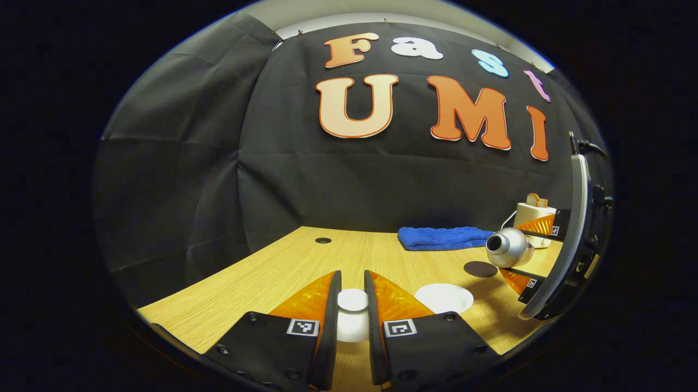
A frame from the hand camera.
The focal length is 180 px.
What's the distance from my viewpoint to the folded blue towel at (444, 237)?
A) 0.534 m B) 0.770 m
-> A
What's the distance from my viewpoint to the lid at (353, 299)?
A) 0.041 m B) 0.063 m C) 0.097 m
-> C
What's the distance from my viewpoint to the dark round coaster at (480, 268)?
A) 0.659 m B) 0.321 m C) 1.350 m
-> B
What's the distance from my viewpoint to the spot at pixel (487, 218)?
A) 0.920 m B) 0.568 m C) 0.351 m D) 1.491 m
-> B
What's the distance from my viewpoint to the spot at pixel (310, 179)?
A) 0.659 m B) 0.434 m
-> A
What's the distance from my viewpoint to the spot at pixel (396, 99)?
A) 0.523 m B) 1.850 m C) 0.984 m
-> A
